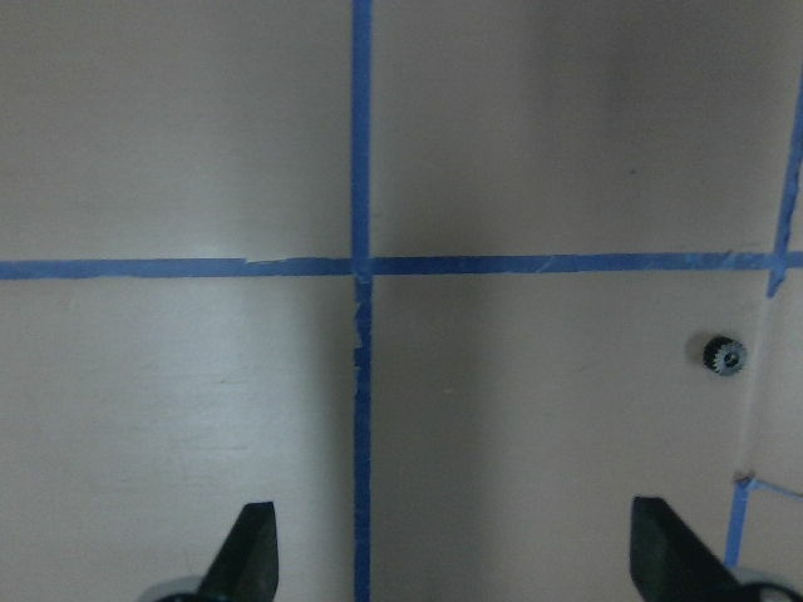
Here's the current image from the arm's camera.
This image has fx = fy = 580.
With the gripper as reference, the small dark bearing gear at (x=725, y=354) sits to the right.
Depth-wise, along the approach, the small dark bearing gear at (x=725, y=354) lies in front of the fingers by 18.8 cm.
